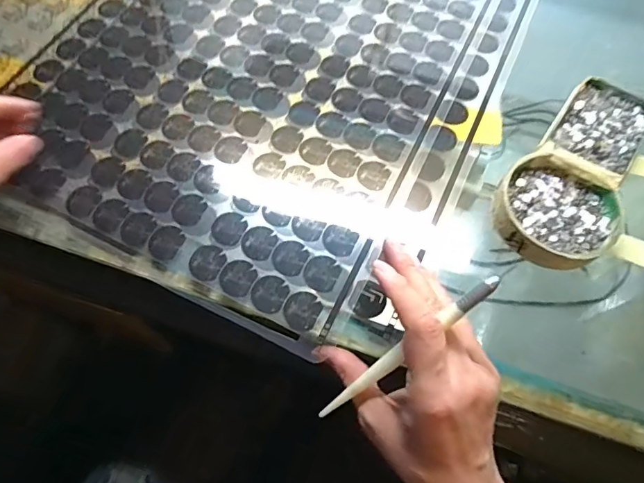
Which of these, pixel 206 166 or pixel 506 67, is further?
pixel 506 67

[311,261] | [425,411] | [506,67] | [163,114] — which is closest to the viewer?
[425,411]

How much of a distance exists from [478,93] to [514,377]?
0.231 m

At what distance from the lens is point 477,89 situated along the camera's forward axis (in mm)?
389

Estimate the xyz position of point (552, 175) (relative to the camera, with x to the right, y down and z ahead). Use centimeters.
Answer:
(17.1, -4.9, 34.7)

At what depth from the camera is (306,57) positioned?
1.302ft

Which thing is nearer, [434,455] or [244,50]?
[434,455]

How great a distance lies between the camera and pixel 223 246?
0.316 m

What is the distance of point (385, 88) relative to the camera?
386 mm

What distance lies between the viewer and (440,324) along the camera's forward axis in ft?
0.788

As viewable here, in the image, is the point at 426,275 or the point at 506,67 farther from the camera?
the point at 506,67

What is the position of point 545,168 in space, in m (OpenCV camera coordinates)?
(0.168, -0.055, 0.350)

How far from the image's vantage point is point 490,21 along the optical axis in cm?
42.7

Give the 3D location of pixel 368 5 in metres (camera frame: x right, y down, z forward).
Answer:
(0.043, -0.224, 0.432)

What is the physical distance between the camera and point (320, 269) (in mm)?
312

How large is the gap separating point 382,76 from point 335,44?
0.179ft

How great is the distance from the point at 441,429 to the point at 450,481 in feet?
0.126

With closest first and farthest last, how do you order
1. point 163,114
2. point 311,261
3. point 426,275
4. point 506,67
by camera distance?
1. point 426,275
2. point 311,261
3. point 163,114
4. point 506,67

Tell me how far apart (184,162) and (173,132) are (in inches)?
1.25

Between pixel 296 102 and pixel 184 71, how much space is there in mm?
103

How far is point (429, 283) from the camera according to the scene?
27.4 cm

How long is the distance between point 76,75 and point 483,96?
0.347 metres

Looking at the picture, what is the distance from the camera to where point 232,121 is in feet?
1.189
